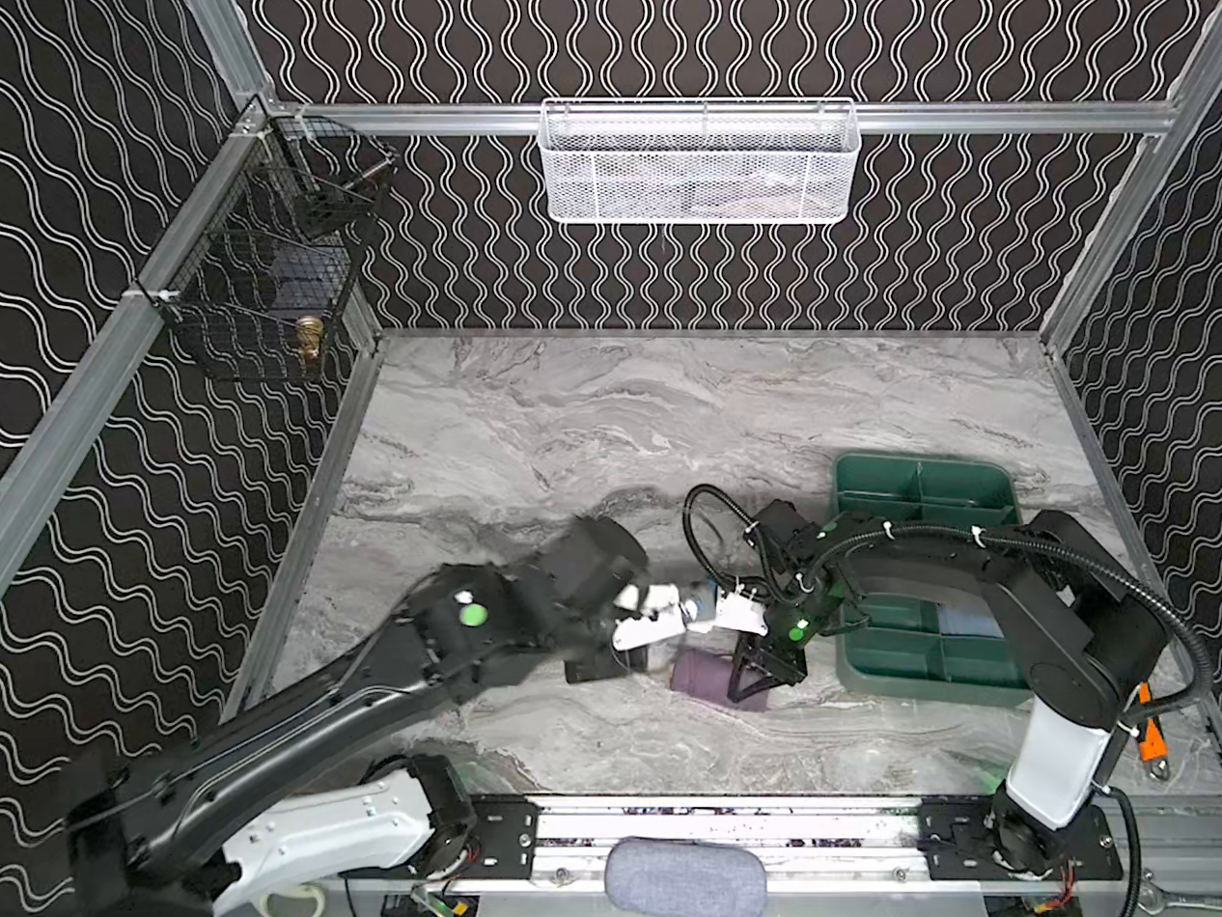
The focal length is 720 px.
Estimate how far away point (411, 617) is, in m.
0.49
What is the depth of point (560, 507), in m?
1.02
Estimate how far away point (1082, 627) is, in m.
0.49
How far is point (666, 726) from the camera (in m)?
0.84
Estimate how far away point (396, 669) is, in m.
0.46
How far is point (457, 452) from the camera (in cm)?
109.4
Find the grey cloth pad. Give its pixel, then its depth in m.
(663, 876), 0.713 m
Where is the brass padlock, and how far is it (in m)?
(308, 325), 0.835 m
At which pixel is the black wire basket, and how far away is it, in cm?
(263, 272), 95.0 cm
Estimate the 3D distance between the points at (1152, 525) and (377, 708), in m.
1.03
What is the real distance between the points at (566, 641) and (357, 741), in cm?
15.8
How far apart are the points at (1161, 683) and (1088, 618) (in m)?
0.51
